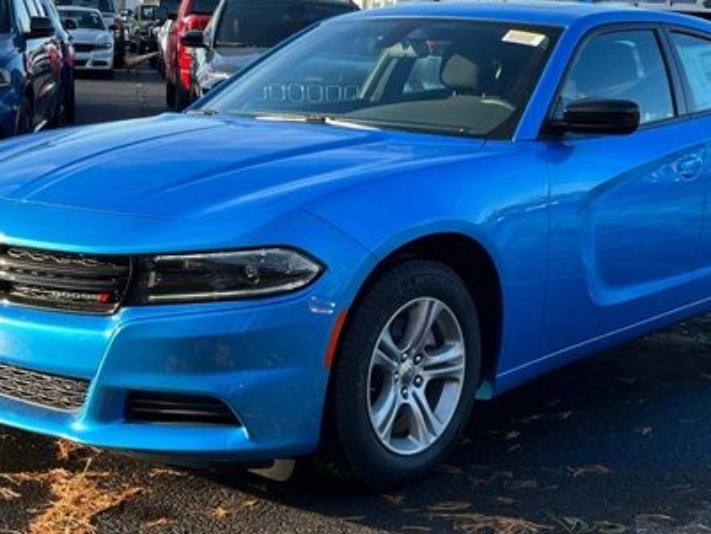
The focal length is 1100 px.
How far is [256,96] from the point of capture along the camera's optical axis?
4882 millimetres

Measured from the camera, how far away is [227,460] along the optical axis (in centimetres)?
327

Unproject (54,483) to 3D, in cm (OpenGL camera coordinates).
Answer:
(-99, -71, -364)

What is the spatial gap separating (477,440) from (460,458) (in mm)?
209

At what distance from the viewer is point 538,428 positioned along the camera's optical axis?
4.33 meters

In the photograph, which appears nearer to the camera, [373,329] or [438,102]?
[373,329]

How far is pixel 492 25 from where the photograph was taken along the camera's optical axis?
4.67 m

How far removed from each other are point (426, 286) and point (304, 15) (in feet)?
29.6

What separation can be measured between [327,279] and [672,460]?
65.1 inches

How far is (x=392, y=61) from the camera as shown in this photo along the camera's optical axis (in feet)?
15.4

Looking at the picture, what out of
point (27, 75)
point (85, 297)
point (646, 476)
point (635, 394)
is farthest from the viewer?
point (27, 75)

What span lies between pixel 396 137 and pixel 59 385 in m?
1.53

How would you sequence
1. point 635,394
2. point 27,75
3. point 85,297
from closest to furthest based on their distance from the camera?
1. point 85,297
2. point 635,394
3. point 27,75

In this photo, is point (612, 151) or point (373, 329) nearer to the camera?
point (373, 329)

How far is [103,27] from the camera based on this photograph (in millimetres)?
23804

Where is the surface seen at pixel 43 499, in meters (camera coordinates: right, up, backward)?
(-0.99, -0.74, -3.53)

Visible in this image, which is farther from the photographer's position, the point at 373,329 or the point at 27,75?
the point at 27,75

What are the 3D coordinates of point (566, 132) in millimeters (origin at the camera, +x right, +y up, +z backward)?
(808, 516, -4180)

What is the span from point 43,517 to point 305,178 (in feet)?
4.34

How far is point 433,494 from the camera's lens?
12.0 feet

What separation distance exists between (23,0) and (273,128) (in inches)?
278

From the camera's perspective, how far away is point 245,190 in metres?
3.40

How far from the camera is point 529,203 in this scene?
12.8ft
